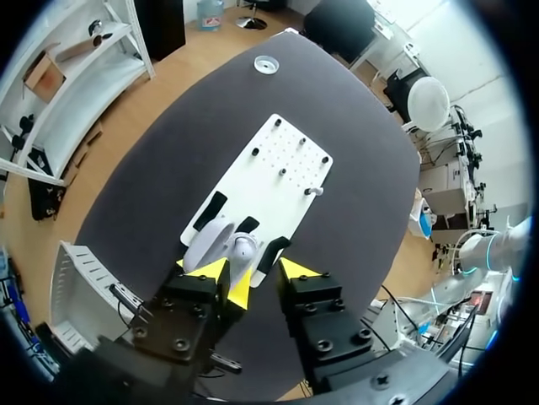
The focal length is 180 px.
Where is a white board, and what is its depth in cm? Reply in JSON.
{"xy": [266, 196], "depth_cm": 30.8}
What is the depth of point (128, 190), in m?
0.261
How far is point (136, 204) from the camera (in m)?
0.262
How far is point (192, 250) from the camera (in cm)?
10.4
